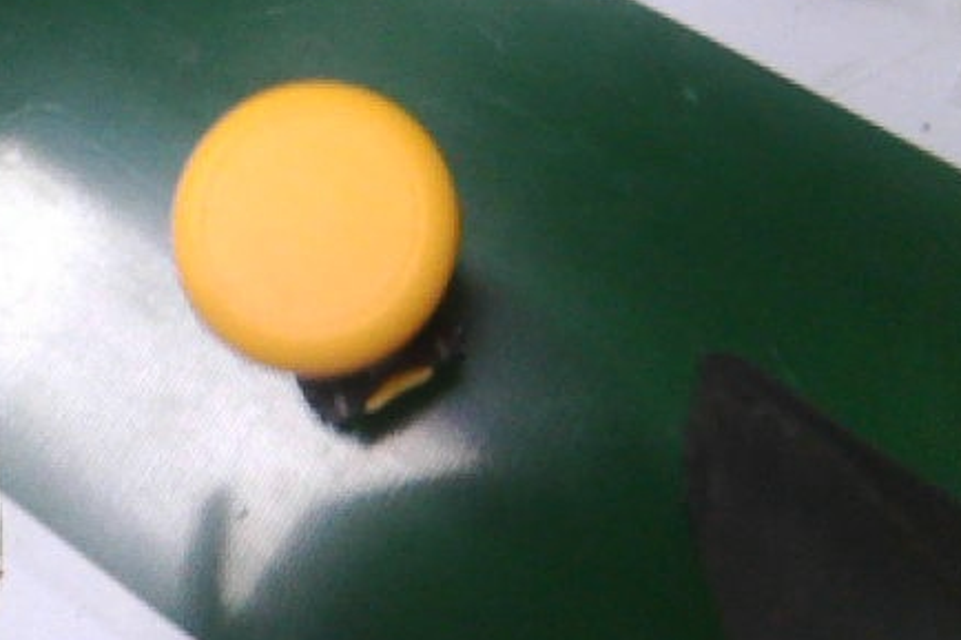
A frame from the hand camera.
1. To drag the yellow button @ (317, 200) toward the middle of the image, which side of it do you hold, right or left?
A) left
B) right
B)
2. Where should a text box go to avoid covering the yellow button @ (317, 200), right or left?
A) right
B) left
A)
